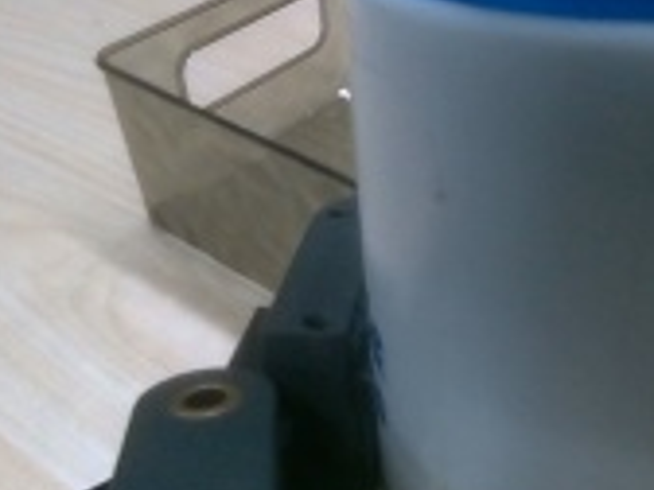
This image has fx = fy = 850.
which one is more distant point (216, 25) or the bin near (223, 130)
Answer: Point (216, 25)
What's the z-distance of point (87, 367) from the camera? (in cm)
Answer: ~31.1cm
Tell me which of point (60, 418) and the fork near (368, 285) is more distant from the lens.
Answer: No fork in view, so I can't say.
